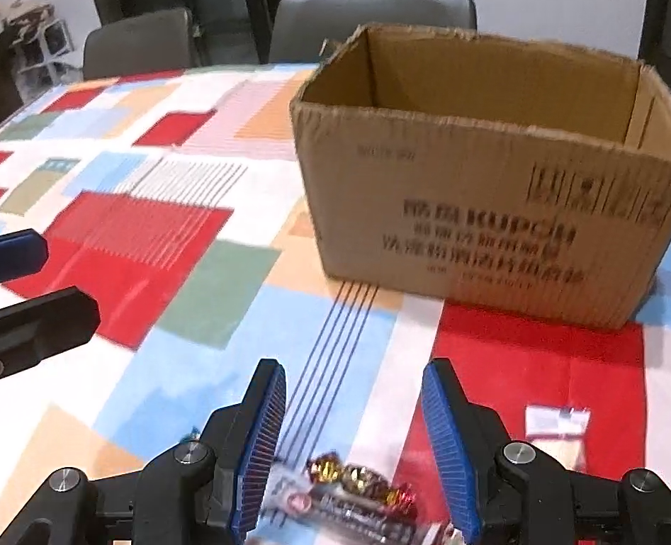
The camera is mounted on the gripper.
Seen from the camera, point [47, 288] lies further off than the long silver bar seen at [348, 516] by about 175 mm.
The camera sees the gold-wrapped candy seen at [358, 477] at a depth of 221 mm.
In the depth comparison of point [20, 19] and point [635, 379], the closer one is point [635, 379].
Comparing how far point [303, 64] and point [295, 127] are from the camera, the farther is point [303, 64].
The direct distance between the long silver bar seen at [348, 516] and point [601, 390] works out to 180 mm.
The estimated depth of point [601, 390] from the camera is 244 mm.
